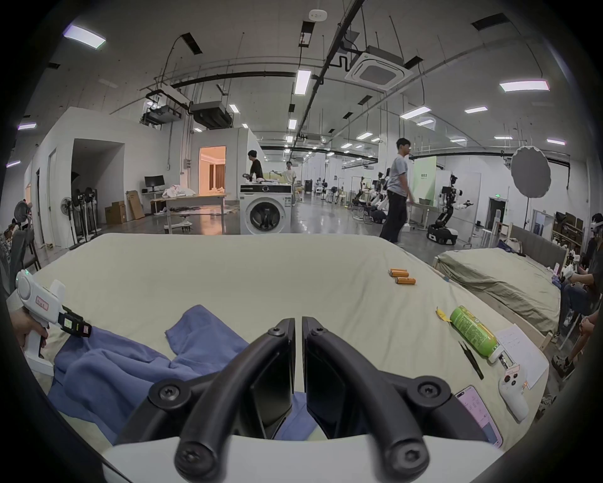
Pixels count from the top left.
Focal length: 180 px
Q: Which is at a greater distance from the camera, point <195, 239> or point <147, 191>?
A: Point <147, 191>.
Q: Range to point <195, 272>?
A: 0.53 m.
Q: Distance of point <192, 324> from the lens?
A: 0.30 m.
